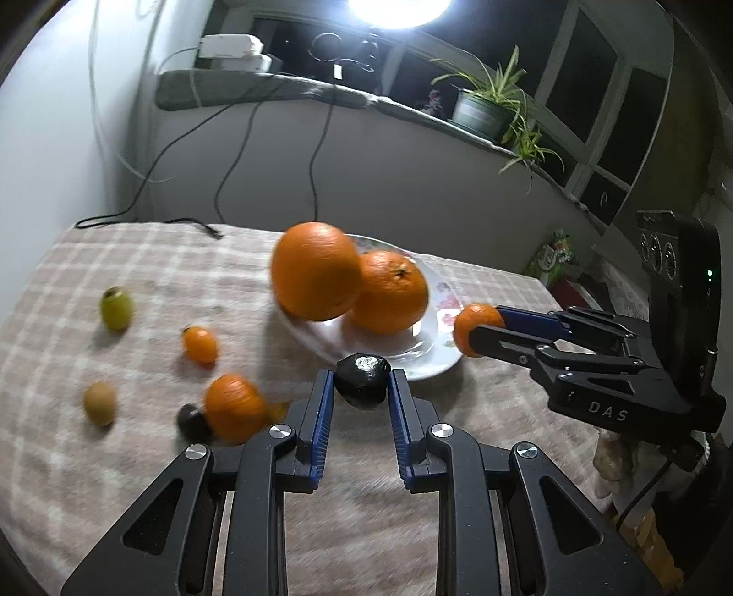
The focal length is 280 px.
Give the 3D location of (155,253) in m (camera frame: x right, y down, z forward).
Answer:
(-0.218, -0.054, 0.236)

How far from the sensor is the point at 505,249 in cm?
82.6

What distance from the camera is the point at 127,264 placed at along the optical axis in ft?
0.695

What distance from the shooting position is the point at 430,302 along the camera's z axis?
28.1 centimetres

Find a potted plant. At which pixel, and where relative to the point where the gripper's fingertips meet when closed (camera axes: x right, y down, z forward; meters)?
(486, 108), offset (0.312, -0.527, 0.399)

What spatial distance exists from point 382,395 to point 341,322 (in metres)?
0.132

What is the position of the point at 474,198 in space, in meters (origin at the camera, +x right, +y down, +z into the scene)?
(0.296, -0.280, 0.663)

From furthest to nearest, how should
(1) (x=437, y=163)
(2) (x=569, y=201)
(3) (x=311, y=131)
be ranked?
(2) (x=569, y=201) > (1) (x=437, y=163) > (3) (x=311, y=131)

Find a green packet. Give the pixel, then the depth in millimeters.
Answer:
(555,257), 787 millimeters

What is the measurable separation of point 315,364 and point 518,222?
811mm

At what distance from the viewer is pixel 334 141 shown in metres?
0.496

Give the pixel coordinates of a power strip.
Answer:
(229, 53)

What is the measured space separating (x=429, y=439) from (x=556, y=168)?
7.116 ft

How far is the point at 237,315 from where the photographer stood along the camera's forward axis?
0.221 metres

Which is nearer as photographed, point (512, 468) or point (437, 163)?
point (512, 468)

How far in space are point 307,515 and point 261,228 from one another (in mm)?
582

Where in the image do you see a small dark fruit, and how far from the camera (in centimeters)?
(363, 378), 11.5 centimeters

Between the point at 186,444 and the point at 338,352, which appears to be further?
the point at 338,352

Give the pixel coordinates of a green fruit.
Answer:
(117, 308)

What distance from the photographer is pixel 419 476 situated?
0.067 metres

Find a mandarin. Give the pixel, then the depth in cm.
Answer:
(234,406), 13.3 cm

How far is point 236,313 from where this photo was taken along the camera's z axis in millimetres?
222

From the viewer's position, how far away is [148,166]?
40.5 cm
